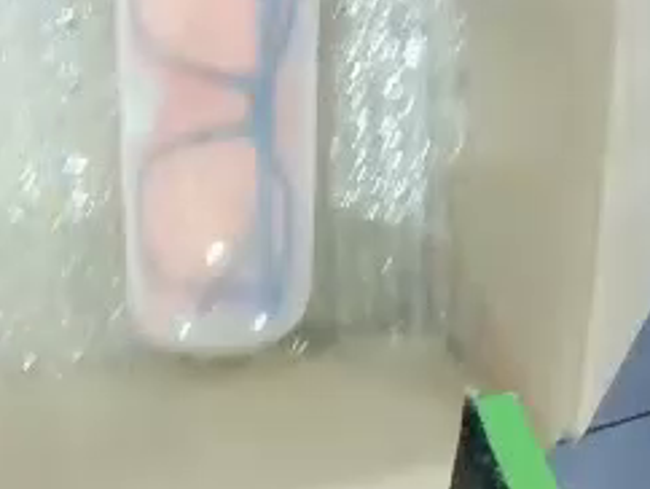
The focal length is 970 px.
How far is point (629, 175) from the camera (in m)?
0.255
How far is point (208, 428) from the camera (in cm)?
28.9
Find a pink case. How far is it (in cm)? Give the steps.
Pixel: (221, 141)
Opposite edges: (119, 100), (318, 100)
Size in pixels = 318 − 119 = 199 px
Physical size ≈ 5.9 cm
Depth = focal length × physical size / size in pixels = 970 × 5.9 / 199 = 28.8 cm
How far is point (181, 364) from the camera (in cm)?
32.1
